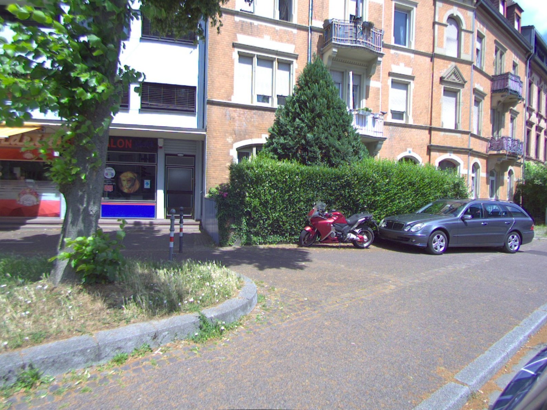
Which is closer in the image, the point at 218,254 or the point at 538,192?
the point at 218,254

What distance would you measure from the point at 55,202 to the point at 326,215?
33.7ft

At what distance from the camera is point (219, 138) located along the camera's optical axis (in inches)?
499

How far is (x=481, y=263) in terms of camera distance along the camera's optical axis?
7875mm

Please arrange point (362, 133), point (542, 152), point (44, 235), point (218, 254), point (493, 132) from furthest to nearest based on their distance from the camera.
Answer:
1. point (542, 152)
2. point (493, 132)
3. point (362, 133)
4. point (44, 235)
5. point (218, 254)

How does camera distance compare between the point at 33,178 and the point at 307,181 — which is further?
the point at 33,178

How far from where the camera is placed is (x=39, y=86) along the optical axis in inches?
124

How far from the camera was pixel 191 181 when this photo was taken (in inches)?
546

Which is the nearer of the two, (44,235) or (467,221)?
(467,221)

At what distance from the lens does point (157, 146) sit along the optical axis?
13072 mm

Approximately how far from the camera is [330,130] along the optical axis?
35.2 feet

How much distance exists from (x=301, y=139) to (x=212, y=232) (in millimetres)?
3806

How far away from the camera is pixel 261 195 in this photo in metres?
8.93

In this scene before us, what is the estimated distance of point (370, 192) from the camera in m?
10.2

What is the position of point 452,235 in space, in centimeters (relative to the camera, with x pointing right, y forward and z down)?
(472, 918, 77)

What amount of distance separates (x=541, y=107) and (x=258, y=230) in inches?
1087

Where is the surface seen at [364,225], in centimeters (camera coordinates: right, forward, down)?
(244, 927, 53)

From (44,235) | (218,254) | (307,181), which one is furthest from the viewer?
(44,235)

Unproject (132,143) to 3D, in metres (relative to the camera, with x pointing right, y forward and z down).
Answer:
(-5.42, 12.82, -2.29)

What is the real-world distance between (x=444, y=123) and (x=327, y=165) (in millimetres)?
9639

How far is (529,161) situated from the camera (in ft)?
79.3

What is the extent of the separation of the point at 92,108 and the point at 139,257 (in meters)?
4.06

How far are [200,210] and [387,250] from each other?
7.51m
